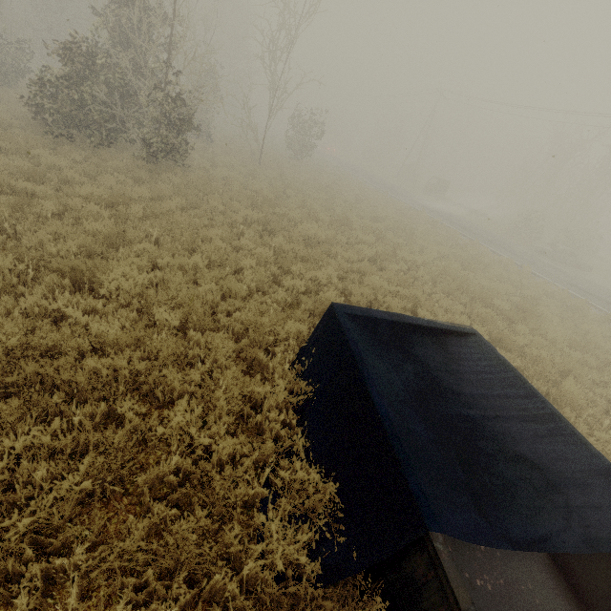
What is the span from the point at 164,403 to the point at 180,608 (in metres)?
2.22

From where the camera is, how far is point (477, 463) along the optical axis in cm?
348

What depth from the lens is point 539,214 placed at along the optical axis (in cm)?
2703

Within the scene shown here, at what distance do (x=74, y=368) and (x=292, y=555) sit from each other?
11.2 feet

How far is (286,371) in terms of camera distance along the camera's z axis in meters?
5.01

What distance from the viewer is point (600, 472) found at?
3430mm

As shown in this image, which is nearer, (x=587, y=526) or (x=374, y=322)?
(x=587, y=526)

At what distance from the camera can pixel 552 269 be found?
758 inches

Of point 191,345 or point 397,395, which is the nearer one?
point 397,395

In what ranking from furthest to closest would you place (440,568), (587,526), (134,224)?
(134,224) > (587,526) > (440,568)

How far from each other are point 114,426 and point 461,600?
139 inches

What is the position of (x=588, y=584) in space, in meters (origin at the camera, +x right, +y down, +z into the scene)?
(3.20, 3.15, 3.45)

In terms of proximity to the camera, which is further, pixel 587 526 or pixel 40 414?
pixel 40 414

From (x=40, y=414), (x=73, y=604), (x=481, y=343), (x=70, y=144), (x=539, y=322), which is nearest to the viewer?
(x=73, y=604)

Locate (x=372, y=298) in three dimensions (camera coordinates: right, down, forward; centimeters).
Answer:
(176, -19, 800)

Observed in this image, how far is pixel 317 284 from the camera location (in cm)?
822

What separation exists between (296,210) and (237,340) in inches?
344

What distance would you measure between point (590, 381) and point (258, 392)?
8562 mm

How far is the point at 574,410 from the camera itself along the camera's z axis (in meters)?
6.47

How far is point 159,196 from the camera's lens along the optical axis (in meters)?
10.3

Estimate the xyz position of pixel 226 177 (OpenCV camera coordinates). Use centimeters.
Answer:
(-401, -654, 1556)

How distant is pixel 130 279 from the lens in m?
5.39
